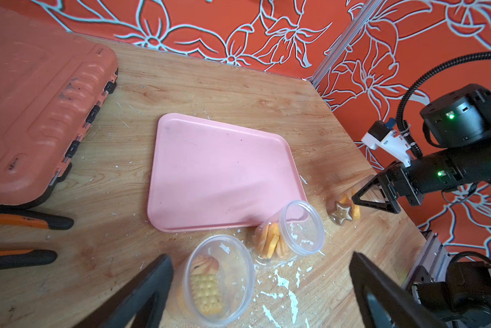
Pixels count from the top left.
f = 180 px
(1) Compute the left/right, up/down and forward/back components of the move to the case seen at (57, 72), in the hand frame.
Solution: Left 28.0 cm, up 7.4 cm, forward 21.4 cm.
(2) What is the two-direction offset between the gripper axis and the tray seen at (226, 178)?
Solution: Left 6.4 cm, down 10.5 cm.
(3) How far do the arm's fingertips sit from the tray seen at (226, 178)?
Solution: Approximately 27.1 cm.
